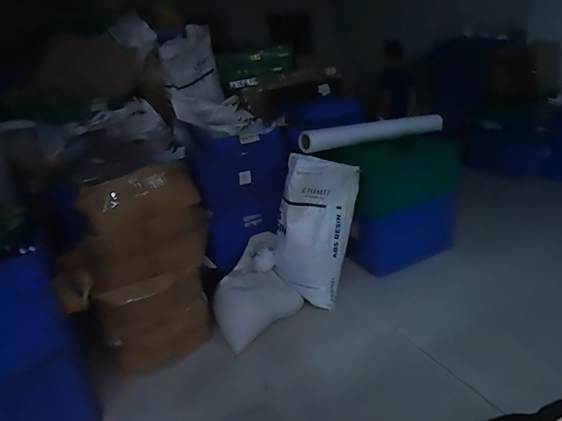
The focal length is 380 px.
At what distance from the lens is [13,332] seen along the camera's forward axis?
1.23 m

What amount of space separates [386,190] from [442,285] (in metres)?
0.65

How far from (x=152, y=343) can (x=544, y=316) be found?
6.641 ft

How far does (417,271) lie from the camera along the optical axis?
2188 mm

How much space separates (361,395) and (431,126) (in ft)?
4.98

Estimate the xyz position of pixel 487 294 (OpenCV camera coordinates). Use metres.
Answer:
(1.174, 0.480, 2.148)

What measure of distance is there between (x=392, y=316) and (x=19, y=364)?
5.770 feet

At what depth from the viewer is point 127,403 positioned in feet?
4.53

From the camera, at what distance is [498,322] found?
6.904 ft

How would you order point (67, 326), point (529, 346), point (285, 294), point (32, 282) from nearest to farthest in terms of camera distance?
point (32, 282) → point (67, 326) → point (285, 294) → point (529, 346)

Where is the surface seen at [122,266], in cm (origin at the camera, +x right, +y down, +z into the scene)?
(-56.9, 20.1, 135.5)

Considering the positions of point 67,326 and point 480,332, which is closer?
point 67,326

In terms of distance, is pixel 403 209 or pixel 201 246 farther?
pixel 403 209

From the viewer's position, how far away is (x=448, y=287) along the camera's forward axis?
218.2 cm

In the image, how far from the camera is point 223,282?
1737 millimetres

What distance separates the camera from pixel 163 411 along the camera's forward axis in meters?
1.30

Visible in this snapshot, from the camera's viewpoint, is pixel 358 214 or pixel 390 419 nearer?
pixel 390 419

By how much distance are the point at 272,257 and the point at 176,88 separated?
1028mm

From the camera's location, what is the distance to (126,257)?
1.31 m

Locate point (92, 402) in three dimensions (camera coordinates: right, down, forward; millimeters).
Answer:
(-749, 765, 1503)

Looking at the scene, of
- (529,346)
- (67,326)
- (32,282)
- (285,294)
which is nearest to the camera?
(32,282)

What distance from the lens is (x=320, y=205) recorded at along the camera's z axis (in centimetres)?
177.1

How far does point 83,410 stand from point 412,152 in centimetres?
197.2
